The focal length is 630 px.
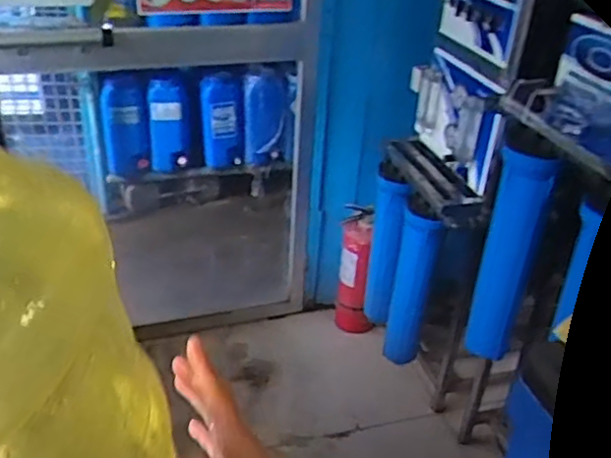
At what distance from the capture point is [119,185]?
2.597m

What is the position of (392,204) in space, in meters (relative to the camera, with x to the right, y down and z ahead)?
(0.233, -0.065, 1.689)

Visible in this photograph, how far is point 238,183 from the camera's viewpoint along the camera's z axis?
276.3cm

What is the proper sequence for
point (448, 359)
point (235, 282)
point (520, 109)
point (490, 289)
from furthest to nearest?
point (235, 282), point (448, 359), point (490, 289), point (520, 109)

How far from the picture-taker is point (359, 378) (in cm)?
186.6

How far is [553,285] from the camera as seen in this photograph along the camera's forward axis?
68.40 inches

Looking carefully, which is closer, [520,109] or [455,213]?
[520,109]

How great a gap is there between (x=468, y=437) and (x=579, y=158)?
3.108 feet

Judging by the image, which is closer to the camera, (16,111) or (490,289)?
(490,289)

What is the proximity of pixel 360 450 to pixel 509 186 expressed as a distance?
911 millimetres

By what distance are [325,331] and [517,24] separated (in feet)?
3.749

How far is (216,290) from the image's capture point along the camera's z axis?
207.6cm

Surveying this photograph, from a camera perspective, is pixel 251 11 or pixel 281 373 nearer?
pixel 251 11

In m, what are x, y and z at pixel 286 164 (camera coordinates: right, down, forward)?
(-0.081, -0.281, 2.731)

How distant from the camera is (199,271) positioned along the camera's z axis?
2214mm

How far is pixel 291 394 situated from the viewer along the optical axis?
1.829m

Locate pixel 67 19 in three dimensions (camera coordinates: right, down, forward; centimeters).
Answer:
(-80.7, -71.2, 212.7)

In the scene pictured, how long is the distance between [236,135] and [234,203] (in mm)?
322

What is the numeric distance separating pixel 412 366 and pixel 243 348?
52.3 centimetres

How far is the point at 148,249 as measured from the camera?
2251 millimetres

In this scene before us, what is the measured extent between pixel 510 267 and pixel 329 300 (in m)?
0.873

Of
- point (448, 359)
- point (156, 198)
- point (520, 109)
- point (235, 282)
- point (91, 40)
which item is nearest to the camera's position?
point (520, 109)

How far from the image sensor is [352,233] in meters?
1.907
